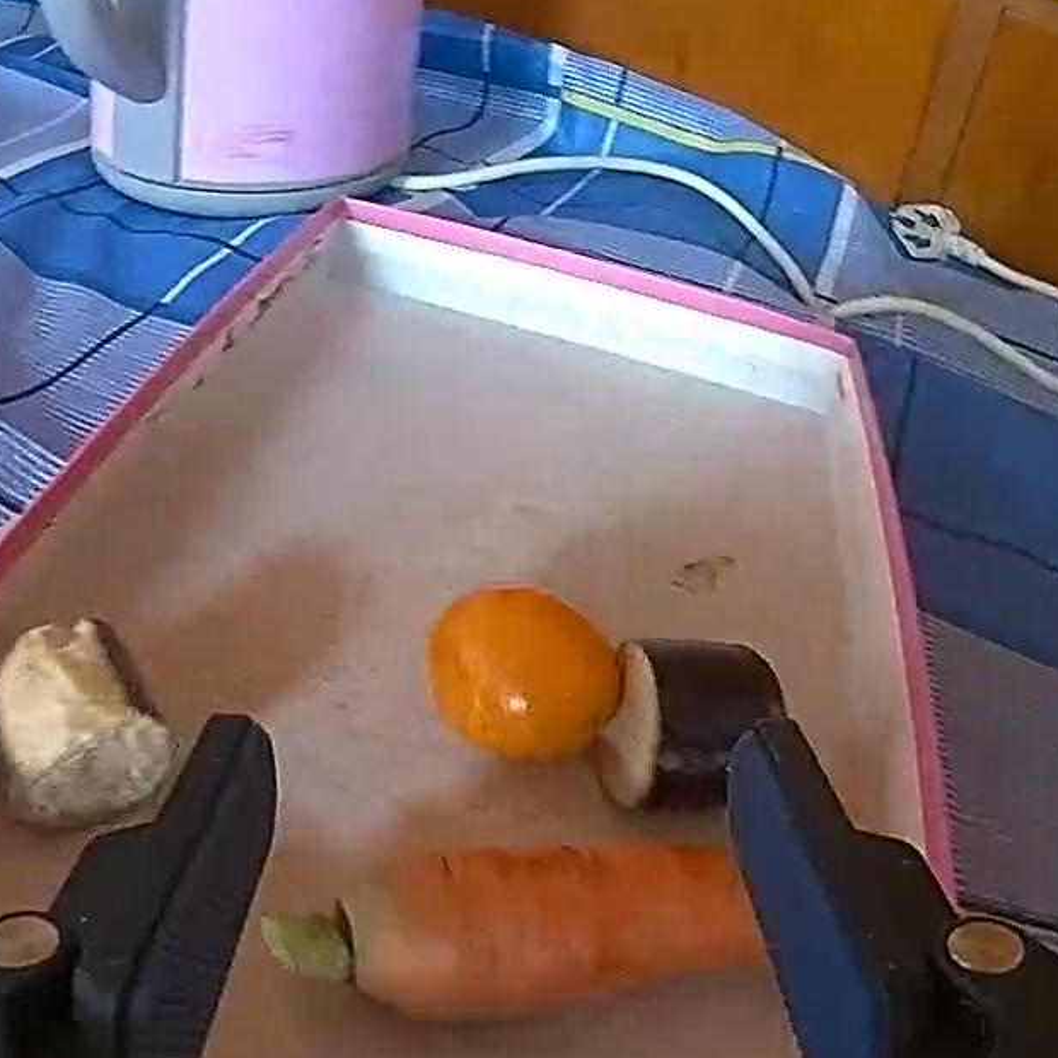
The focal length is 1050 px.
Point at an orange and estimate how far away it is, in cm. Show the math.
Position in the image: (521, 671)
Endpoints: (441, 614), (596, 731)
Size in pixels = √((596 − 441)² + (731 − 614)²) = 194 px
Actual size ≈ 3.8 cm
Depth = focal length × actual size / size in pixels = 1050 × 3.8 / 194 = 20.6 cm
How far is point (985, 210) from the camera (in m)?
0.529
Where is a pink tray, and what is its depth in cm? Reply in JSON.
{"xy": [417, 408], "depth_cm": 31.1}
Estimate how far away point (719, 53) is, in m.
0.530
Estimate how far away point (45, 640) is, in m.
0.178
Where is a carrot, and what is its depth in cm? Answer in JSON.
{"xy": [492, 932], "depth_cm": 15.1}
